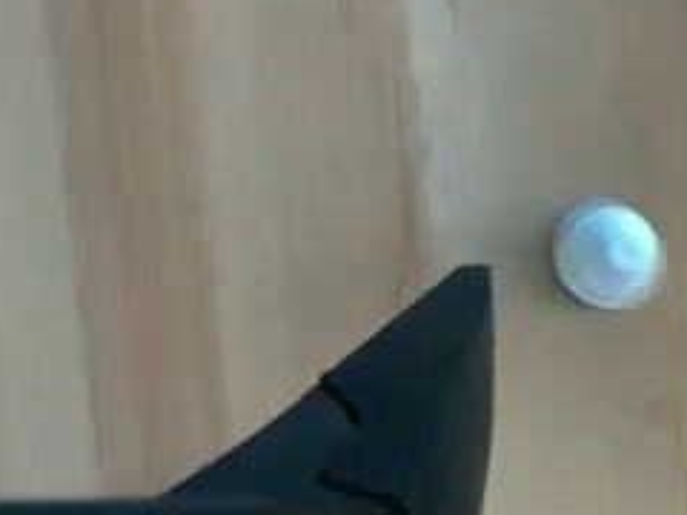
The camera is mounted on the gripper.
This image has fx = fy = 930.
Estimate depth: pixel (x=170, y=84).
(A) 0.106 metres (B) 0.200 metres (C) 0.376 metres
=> B
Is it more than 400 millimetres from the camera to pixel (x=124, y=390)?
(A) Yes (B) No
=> B
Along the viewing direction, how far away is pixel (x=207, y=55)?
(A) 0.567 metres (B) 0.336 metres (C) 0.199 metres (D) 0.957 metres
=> C
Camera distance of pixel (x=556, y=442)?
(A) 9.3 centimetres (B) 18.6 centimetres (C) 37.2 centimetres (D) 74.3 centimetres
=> B
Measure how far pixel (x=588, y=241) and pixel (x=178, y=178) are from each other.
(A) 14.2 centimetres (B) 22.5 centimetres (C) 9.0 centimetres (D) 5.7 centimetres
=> C
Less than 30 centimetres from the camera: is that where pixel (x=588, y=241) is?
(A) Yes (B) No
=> A
